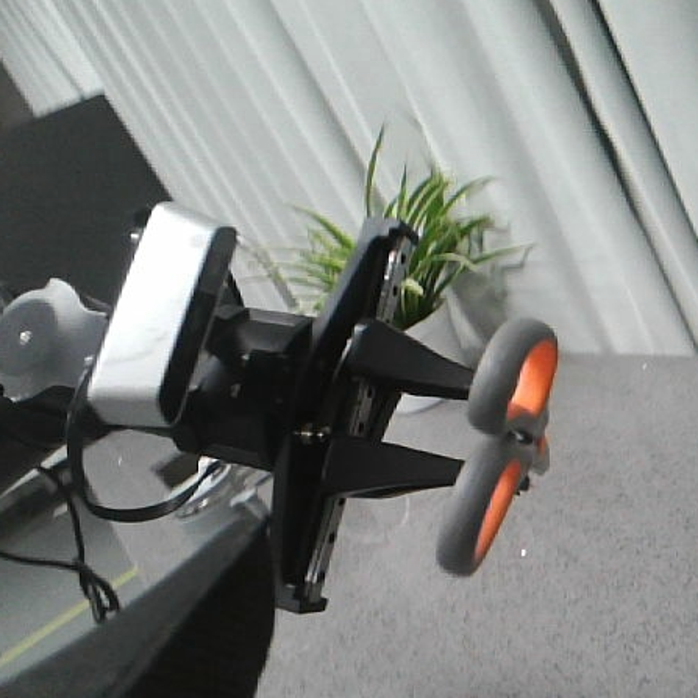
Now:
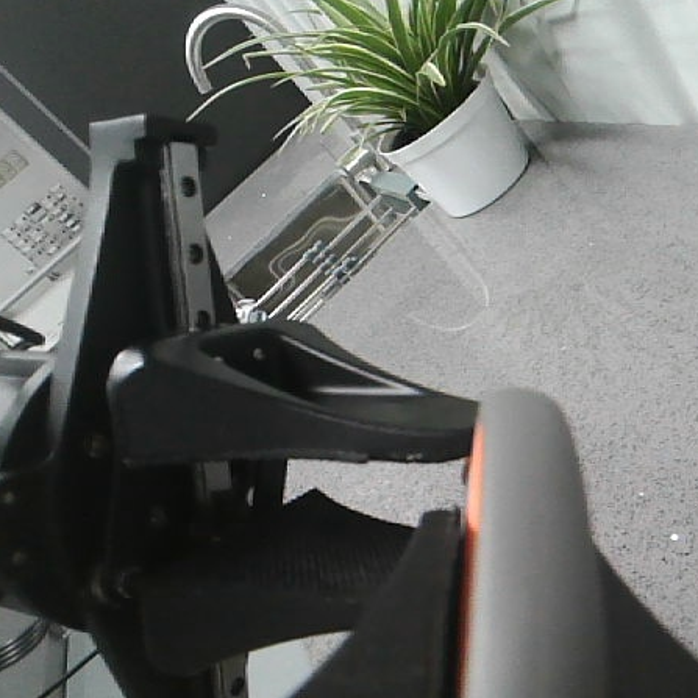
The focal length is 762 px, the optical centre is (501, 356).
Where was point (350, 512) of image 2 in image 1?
moved
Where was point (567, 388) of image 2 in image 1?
[506, 527]
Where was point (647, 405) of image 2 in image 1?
[576, 534]
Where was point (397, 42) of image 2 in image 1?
hidden
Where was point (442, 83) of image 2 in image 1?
[411, 301]
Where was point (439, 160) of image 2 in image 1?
hidden
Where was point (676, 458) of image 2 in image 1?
[601, 568]
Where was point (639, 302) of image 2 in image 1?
[568, 466]
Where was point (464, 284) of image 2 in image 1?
hidden
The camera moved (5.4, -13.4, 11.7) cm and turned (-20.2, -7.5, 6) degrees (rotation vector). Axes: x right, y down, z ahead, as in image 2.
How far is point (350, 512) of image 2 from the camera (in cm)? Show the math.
Same point in image 1: it moved, so can't triangulate
Depth ≈ 21.4 cm
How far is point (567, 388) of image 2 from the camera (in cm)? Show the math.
Same point in image 1: (506, 527)
Lens distortion: small
Corrected for the turn = (506, 527) rotated by (20.2, 7.5, -6) degrees = (610, 249)
Shift in y = 249 - 388 = -139 px
Pixels from centre = 249 - 356 = -107 px
Depth = (focal length × move down - pixels from centre × move ahead) / shift = (762 × (-13.4) - (-107) × 11.7) / (-139) = (-10210.8 - (-1251.9)) / (-139) = -8958.9 / (-139) = 64.5 cm
